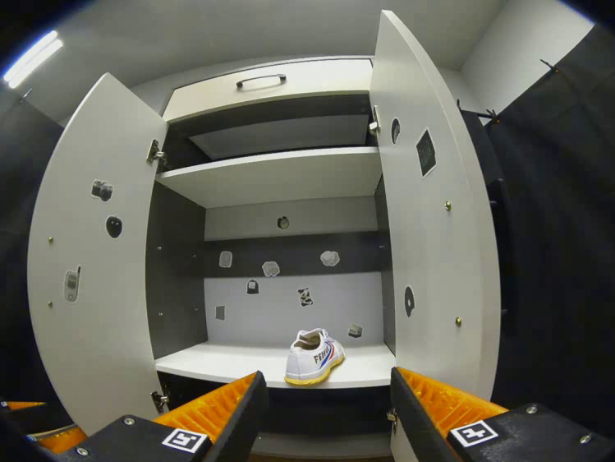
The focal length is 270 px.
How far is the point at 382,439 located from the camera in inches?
14.31

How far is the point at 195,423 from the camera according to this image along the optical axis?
76 mm

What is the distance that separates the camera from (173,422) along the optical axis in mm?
71

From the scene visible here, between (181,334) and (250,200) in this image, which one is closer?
(181,334)

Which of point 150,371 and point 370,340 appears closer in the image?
point 150,371

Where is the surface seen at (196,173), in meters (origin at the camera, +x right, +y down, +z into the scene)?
(-0.246, -0.147, 0.531)

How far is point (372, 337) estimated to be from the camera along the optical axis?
25.77 inches

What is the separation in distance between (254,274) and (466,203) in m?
0.648

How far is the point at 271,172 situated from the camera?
0.564 metres

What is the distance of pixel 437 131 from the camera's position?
19.0cm

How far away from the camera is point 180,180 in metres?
0.550

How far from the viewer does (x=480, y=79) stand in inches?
54.57

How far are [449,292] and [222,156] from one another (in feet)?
2.577

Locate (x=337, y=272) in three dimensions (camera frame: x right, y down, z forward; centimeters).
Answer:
(8.1, 12.9, 70.6)

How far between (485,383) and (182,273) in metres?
0.664

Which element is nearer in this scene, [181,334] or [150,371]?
[150,371]

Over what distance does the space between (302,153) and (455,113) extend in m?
0.366

